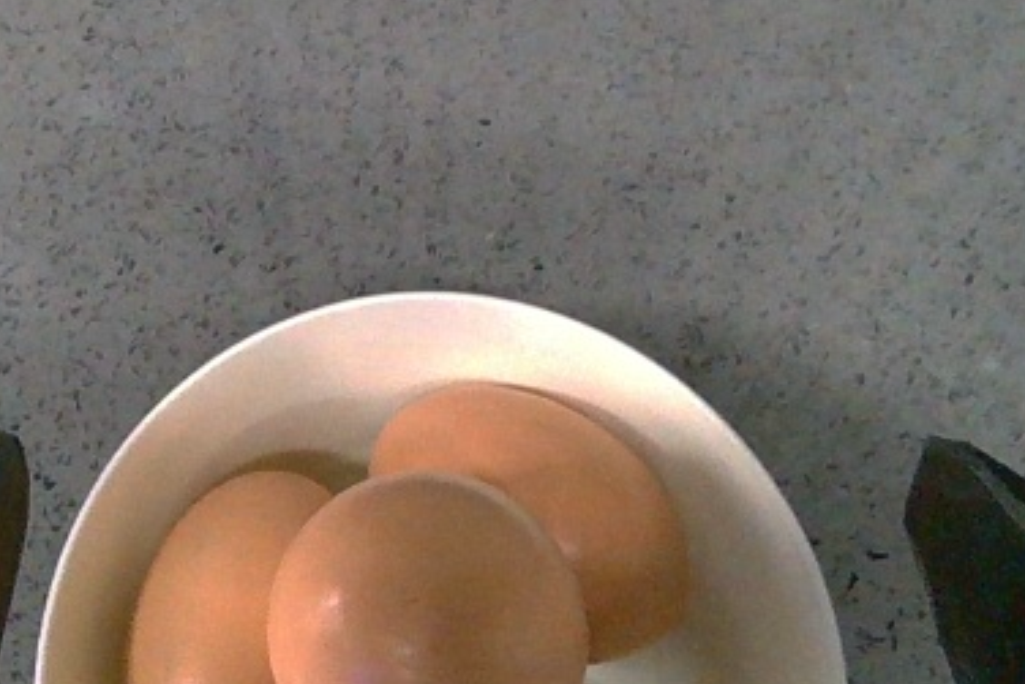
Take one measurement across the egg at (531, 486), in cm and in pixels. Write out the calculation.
Actual size ≈ 5.6 cm
Opposite edges: (424, 395), (684, 616)
Size in pixels = √((684 − 424)² + (616 − 395)²) = 341 px
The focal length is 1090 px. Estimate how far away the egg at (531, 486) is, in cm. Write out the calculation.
Depth = focal length × actual size / size in pixels = 1090 × 5.6 / 341 = 17.9 cm
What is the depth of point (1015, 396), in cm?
22.7
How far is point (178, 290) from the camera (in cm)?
24.7
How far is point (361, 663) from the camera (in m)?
0.129
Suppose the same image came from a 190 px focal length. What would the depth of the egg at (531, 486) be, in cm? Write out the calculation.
Depth = focal length × actual size / size in pixels = 190 × 5.6 / 341 = 3.1 cm
